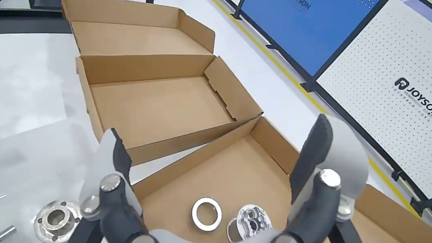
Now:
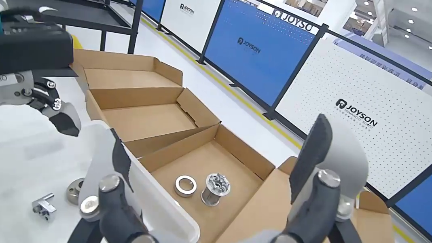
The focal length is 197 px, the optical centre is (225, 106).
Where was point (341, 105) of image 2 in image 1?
[401, 85]
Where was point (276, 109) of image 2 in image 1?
[318, 80]
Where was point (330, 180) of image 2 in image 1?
on the gripper
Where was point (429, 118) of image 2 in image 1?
out of view
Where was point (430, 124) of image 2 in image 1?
out of view
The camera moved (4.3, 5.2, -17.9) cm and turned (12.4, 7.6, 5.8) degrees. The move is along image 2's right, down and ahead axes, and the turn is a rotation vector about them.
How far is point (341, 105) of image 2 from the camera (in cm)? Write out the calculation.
Same point in image 1: (401, 85)
Lens distortion: too large to triangulate
Depth by eye: about 163.5 cm
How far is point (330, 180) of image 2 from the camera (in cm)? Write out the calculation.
Same point in image 1: it moves with the camera, so can't triangulate
Depth by eye: about 7.2 cm
